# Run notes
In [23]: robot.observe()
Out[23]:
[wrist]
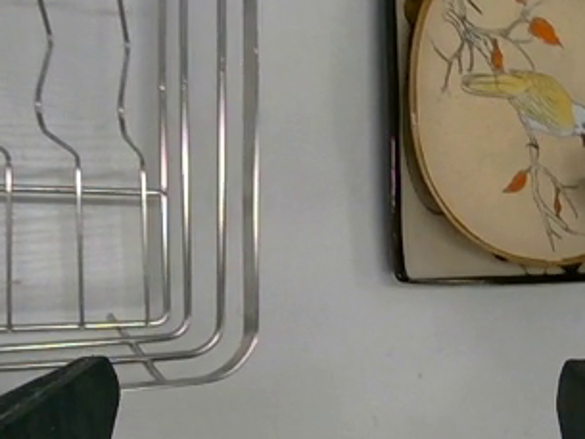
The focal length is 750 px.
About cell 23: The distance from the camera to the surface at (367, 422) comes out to 43 centimetres.
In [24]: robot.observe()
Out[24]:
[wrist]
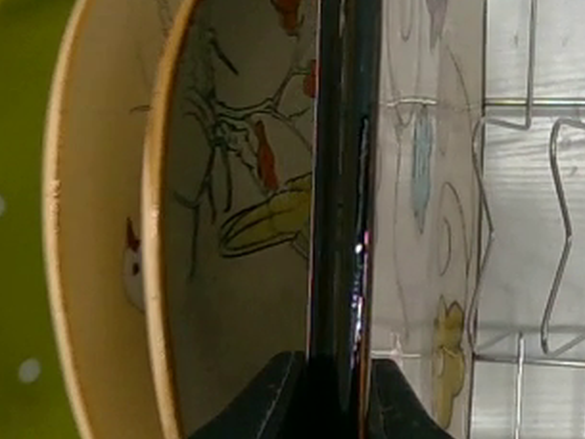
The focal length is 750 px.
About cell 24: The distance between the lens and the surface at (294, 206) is 23 centimetres.
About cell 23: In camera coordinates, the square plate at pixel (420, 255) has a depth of 43 centimetres.
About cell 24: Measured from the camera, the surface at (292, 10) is 23 centimetres away.
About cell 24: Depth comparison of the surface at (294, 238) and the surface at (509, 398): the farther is the surface at (509, 398).
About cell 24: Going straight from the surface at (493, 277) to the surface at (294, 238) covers 14 centimetres.
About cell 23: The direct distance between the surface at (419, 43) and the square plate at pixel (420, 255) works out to 12 centimetres.
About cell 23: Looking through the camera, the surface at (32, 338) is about 36 centimetres away.
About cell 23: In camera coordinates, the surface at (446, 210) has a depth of 42 centimetres.
